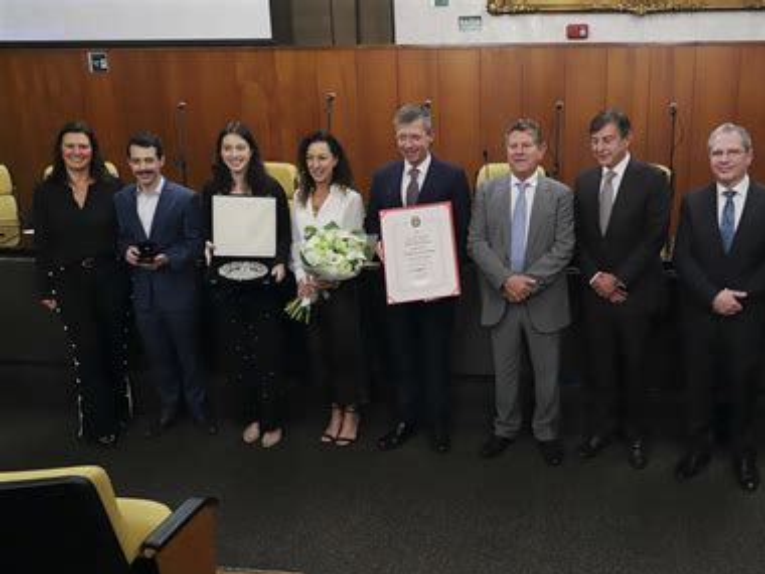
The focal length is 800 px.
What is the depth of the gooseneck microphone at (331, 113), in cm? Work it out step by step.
Edges: (331, 92), (328, 133)
Real size across the view ≈ 36.1 cm
Size in pixels = √((331 - 328)² + (133 - 92)²) = 41 px
Distance from the camera = focal length · real size / size in pixels = 800 · 36.1 / 41 = 704.4 cm
